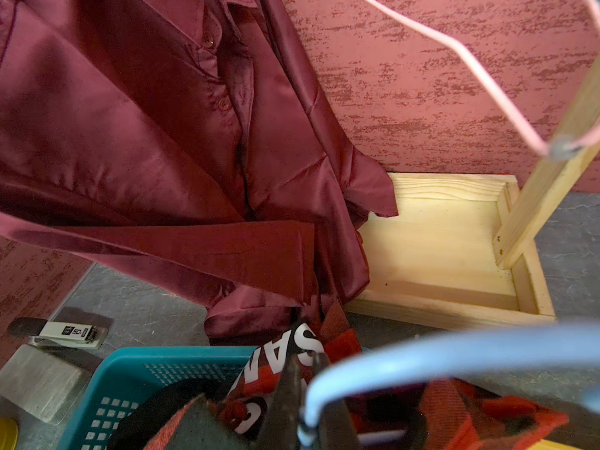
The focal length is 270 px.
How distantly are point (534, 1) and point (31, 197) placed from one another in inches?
19.08

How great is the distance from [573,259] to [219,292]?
1.626 feet

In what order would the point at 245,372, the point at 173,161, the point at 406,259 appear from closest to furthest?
the point at 173,161
the point at 245,372
the point at 406,259

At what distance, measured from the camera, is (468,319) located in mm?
335

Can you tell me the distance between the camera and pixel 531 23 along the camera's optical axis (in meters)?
0.305

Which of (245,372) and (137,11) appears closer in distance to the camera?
(137,11)

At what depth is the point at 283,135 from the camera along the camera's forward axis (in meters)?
0.363

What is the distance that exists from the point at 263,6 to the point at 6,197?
0.366 metres

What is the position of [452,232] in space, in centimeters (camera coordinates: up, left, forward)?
(-1.1, -25.7, 44.8)

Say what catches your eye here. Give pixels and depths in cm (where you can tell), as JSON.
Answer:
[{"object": "light-blue hanger", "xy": [463, 353]}, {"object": "maroon satin shirt", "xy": [112, 129], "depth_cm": 16.5}]

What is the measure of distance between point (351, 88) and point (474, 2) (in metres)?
0.180

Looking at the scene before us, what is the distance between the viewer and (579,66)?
1.050 feet

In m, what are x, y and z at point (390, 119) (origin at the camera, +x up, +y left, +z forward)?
(0.169, -0.155, 0.451)

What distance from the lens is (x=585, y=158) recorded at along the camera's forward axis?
239 millimetres

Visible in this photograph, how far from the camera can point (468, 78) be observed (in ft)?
1.206

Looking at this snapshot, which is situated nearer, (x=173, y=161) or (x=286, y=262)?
(x=173, y=161)

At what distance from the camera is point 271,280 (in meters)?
0.249

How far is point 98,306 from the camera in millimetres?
529
